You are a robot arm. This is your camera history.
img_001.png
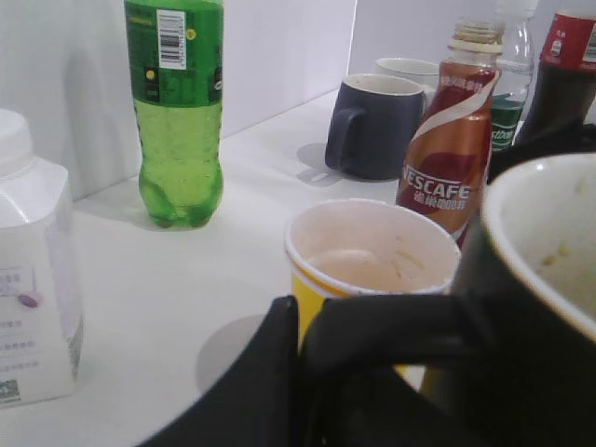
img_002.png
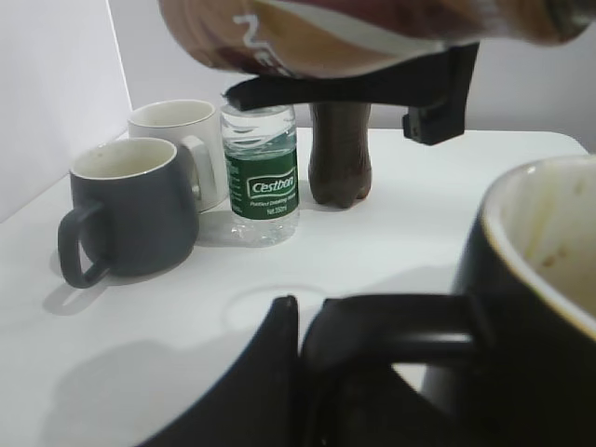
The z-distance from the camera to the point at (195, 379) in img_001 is 22.1 centimeters.
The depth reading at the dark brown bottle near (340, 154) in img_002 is 40.4 centimeters.
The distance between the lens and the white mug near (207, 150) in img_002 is 39.9 centimeters.
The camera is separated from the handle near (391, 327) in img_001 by 7.5 centimeters.
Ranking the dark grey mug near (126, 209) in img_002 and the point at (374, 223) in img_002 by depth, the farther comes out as the point at (374, 223) in img_002.
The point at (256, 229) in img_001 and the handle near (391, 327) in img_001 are 27.2 centimeters apart.
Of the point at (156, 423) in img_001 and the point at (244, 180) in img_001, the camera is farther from the point at (244, 180) in img_001.
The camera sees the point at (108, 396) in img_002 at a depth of 25.7 centimeters.
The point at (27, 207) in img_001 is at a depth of 16.8 centimeters.
